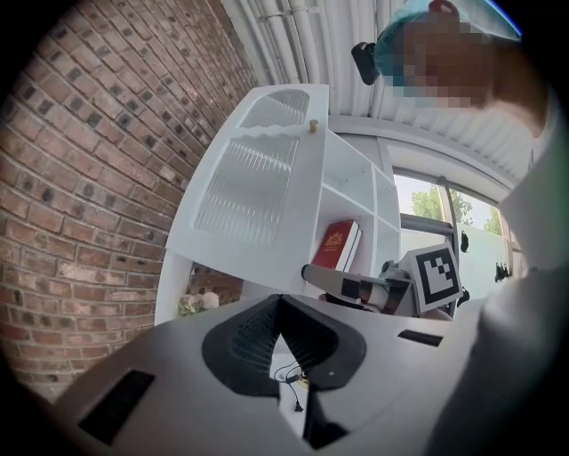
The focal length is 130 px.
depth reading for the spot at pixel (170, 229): 0.447 metres.
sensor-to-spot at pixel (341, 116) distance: 1.176 metres.
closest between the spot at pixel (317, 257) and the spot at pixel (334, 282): The spot at pixel (334, 282).
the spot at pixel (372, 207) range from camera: 0.559 metres.
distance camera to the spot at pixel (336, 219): 0.672 metres.
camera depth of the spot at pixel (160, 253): 0.413 metres.
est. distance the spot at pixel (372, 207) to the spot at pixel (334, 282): 0.570 metres.
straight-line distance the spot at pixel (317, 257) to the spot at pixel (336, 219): 0.224 metres.
